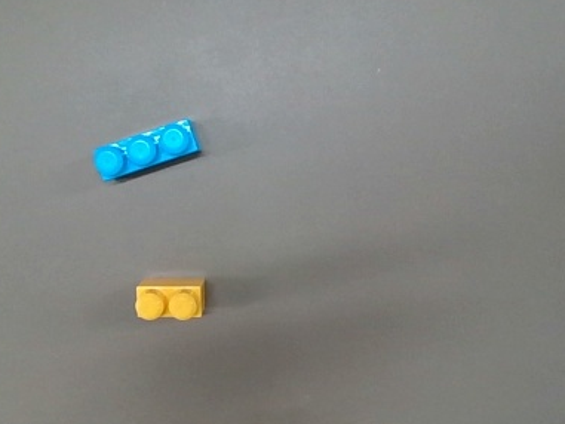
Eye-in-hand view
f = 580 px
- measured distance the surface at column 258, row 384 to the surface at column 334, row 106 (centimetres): 29.5
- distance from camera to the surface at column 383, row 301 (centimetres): 59.2
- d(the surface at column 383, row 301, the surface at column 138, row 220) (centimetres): 26.2
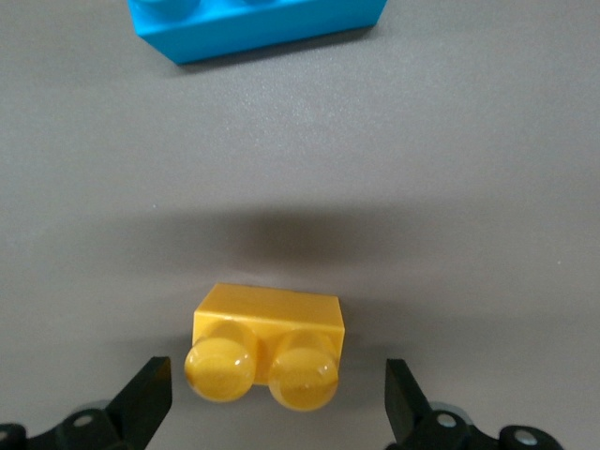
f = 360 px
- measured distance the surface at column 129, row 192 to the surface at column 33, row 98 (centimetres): 5.9
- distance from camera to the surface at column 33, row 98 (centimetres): 16.6
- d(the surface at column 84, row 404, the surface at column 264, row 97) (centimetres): 18.6
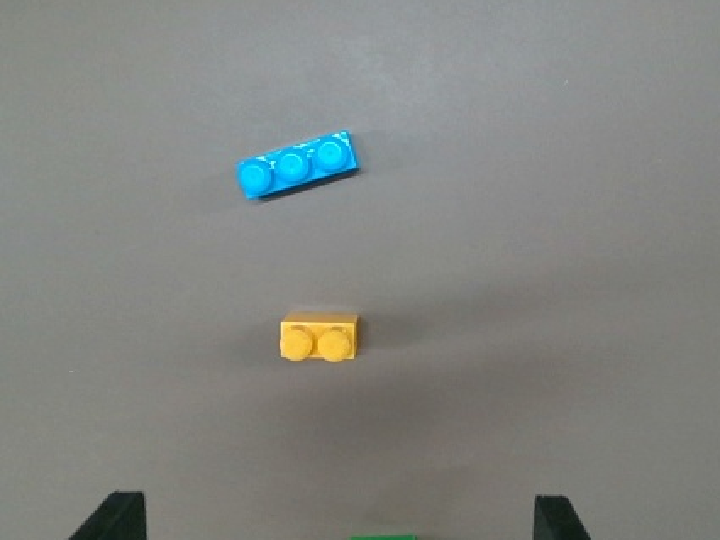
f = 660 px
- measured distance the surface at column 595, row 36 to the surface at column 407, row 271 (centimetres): 25.3
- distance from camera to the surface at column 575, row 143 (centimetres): 55.0
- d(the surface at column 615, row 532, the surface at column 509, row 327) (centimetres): 22.1
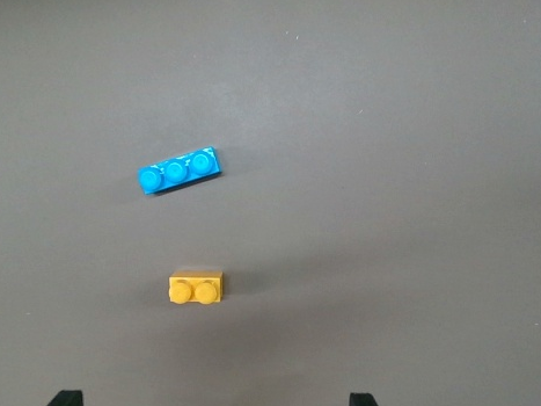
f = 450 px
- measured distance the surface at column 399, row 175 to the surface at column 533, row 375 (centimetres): 32.6
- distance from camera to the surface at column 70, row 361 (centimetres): 58.1
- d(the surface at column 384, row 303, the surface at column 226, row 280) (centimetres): 20.9
